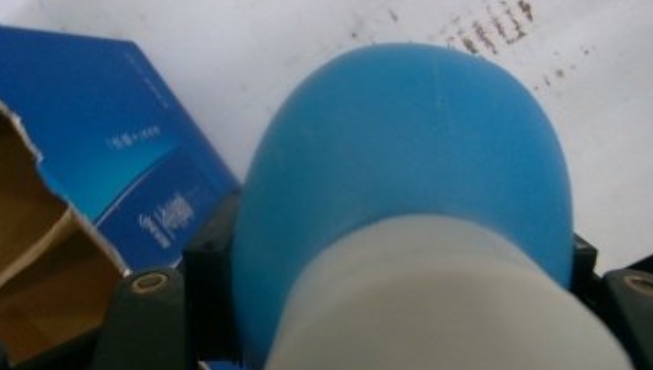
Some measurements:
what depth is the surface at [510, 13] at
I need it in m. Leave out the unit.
0.276
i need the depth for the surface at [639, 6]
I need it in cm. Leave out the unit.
26.8
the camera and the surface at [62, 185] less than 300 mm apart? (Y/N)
Y.
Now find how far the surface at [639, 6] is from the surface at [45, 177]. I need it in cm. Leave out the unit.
37.9
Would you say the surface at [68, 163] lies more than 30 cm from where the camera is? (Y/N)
N.
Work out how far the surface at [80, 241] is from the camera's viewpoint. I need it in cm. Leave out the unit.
27.5
